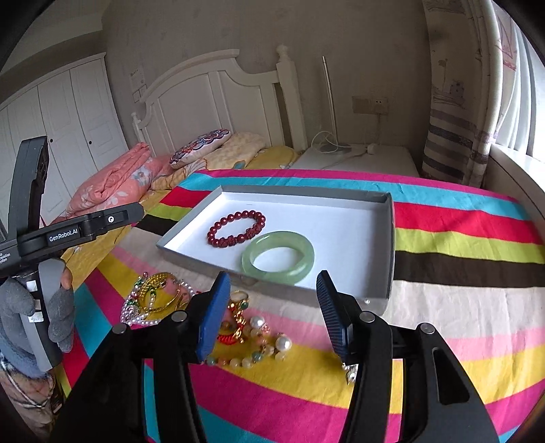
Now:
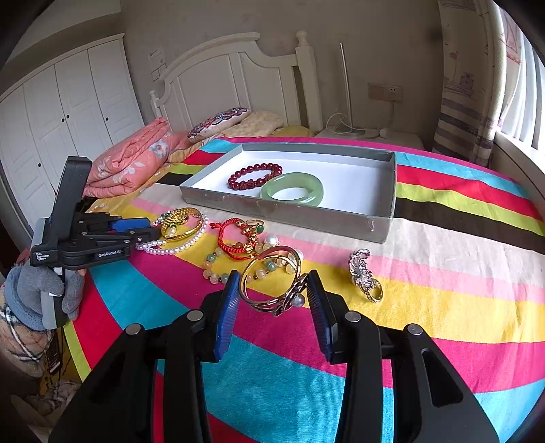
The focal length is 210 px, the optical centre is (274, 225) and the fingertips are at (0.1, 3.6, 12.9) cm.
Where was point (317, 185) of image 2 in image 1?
[306, 247]
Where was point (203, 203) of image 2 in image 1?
[182, 264]
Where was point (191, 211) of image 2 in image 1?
[170, 276]
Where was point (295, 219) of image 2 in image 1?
[282, 294]
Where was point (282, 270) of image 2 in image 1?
[270, 358]
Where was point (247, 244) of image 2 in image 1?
[231, 329]
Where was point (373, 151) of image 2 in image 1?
[366, 193]
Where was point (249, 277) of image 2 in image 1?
[237, 364]
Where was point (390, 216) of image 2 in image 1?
[388, 290]
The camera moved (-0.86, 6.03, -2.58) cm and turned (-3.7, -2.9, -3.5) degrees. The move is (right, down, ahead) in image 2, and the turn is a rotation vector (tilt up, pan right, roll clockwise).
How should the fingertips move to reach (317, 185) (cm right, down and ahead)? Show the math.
Match in image 1: (306, 247)
Lens distortion: small
Corrected for the turn = (306, 247) rotated by (3.7, 2.9, 3.5) degrees = (316, 236)
Parallax in y = 236 - 185 = 51 px
Pixels from centre = 236 - 225 = 11 px
Depth = (focal length * move down - pixels from centre * move ahead) / parallax = (210 * 6.03 - 11 * (-2.58)) / 51 = (1266.3 - (-28.38)) / 51 = 1294.68 / 51 = 25.4 cm
Right of the camera ≈ 5.4 cm
Down from the camera ≈ -4.9 cm
From the fingertips = (right, down, depth) - fingertips = (5.4, -4.9, 25.4) - (0.1, 3.6, 12.9) = (5.3, -8.5, 12.5) cm
If I closed now, would that point be between the fingertips? no
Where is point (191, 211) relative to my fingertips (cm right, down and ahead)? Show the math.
Match in image 1: (170, 276)
Lens distortion: too large to triangulate
Depth ≈ 27.7 cm
Right of the camera ≈ -11.5 cm
Down from the camera ≈ -1.9 cm
From the fingertips = (right, down, depth) - fingertips = (-11.5, -1.9, 27.7) - (0.1, 3.6, 12.9) = (-11.6, -5.5, 14.8) cm
If I closed now, would that point be between the fingertips? no
